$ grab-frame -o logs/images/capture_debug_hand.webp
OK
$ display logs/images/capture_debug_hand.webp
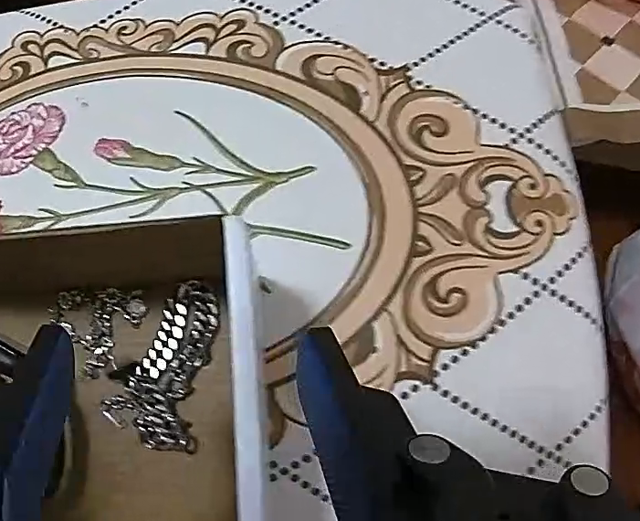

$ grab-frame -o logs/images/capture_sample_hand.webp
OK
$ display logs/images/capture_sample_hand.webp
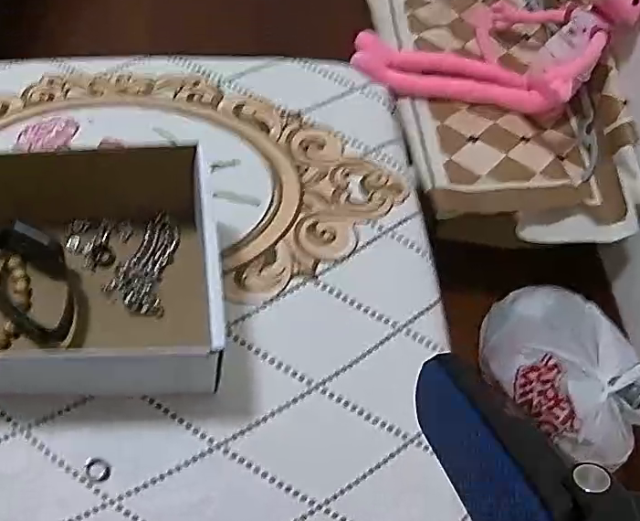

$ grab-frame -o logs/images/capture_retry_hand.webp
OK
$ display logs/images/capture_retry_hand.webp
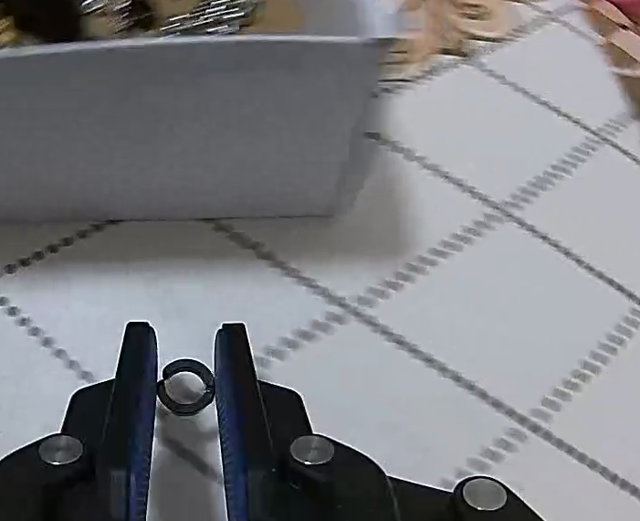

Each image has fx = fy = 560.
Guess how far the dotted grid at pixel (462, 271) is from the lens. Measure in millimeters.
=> around 167 mm
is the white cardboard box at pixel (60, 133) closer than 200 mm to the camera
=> yep
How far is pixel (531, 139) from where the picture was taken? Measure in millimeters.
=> around 193 mm
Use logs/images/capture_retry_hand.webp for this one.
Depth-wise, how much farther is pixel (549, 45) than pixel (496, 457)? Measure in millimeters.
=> around 74 mm
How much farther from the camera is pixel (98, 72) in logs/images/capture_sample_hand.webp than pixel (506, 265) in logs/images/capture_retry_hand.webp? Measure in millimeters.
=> 230 mm
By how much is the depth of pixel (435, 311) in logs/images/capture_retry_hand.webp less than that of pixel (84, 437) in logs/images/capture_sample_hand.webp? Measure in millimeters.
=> 110 mm
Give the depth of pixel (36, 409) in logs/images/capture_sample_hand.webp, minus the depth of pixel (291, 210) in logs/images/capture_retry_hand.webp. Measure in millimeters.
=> 109 mm
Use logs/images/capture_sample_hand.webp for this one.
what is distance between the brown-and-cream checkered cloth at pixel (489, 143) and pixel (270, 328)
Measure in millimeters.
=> around 545 mm
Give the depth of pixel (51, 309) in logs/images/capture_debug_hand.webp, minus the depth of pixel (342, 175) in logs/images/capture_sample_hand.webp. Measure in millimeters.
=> -176 mm
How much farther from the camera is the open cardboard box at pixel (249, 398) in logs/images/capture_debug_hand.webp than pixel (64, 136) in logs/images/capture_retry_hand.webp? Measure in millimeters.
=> 25 mm
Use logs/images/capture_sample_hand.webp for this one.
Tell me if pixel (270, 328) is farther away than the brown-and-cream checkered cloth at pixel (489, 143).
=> nope
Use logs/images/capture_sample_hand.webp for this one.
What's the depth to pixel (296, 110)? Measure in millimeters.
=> around 413 mm
